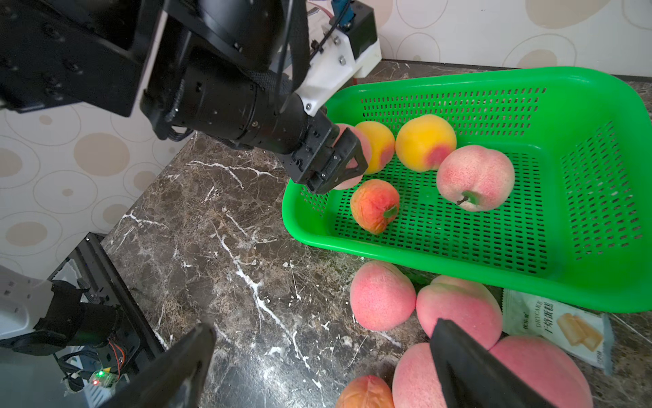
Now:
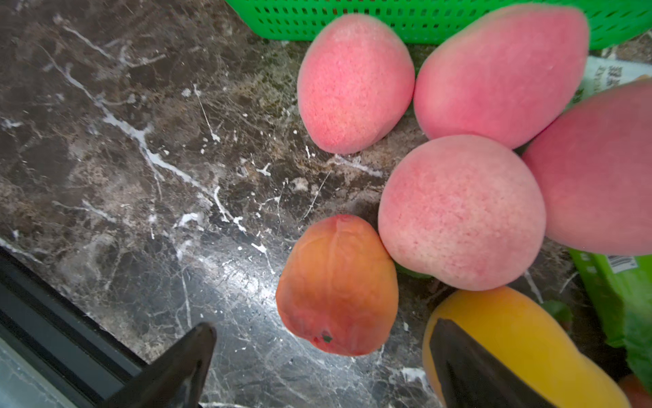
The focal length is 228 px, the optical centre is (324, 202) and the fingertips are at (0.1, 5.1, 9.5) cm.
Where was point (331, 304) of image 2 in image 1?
out of view
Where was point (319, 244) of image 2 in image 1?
[356, 398]
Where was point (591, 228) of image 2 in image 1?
out of view
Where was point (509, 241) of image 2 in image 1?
out of view
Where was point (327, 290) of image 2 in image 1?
out of view
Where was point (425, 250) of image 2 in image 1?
out of view
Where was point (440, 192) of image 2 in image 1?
[419, 386]
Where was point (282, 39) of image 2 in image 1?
[340, 251]
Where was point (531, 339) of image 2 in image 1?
out of view
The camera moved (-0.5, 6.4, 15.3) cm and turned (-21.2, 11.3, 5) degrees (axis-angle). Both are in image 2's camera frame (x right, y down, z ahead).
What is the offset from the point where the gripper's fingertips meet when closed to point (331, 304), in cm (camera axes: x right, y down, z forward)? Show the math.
Match in image 1: out of view, so can't triangulate
Depth ≈ 11.2 cm
Right of the camera ≈ 0.3 cm
Down from the camera ≈ 4.6 cm
From the fingertips = (right, down, depth) - fingertips = (0.3, 4.6, 11.2) - (0.1, 5.1, 9.5) = (0.2, -0.5, 1.7) cm
Would closing now pinch that exact spot? no
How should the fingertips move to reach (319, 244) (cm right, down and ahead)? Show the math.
Match in image 1: (356, 398)
Lens distortion: small, but non-square pixels can throw off triangulation
Depth ≈ 12.9 cm
Right of the camera ≈ -0.3 cm
Down from the camera ≈ 2.2 cm
From the fingertips = (right, down, depth) - fingertips = (-0.3, 2.2, 12.9) - (0.1, 5.1, 9.5) = (-0.4, -2.9, 3.4) cm
Would closing now pinch that exact spot? no
